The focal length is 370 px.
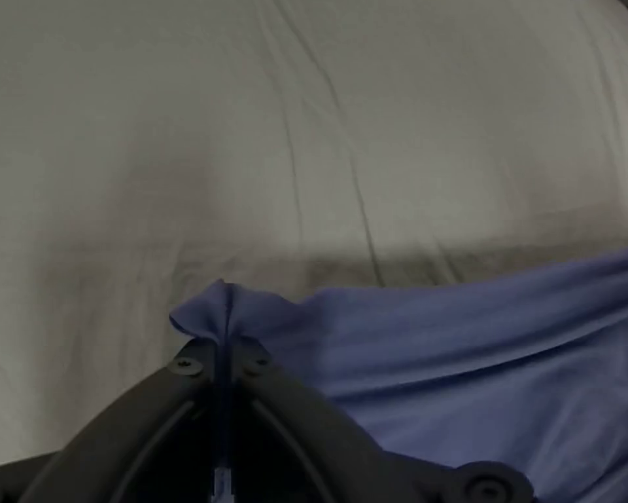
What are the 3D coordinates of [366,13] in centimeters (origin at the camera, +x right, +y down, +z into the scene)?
(5.4, -19.2, 26.7)

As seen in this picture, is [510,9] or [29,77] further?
[510,9]

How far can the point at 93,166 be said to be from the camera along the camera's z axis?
159mm

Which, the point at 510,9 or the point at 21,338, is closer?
the point at 21,338

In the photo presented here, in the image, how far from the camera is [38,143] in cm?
15.2

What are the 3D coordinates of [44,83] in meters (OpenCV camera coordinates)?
(-0.158, -0.096, 0.163)

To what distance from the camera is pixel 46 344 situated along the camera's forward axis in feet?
0.423

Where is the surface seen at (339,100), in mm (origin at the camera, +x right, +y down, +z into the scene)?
(18, -92, 219)

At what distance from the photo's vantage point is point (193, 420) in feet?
0.266

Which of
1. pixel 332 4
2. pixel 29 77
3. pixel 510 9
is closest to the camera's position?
pixel 29 77

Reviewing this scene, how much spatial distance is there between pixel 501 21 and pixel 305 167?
1.133ft

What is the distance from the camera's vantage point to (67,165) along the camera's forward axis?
15.4 centimetres

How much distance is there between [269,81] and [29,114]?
0.147 m

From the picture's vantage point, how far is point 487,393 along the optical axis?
0.173 metres

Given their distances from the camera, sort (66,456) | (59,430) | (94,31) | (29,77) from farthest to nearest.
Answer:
(94,31) > (29,77) > (59,430) > (66,456)

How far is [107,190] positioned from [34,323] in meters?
0.073

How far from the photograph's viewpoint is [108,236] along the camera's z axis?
0.498 ft

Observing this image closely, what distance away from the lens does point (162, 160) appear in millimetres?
171

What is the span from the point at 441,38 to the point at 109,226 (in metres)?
0.303

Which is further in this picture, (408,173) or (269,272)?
(408,173)

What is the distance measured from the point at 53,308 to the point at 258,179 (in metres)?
0.117

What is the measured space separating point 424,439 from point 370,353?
5.4 cm

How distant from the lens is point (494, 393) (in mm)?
174
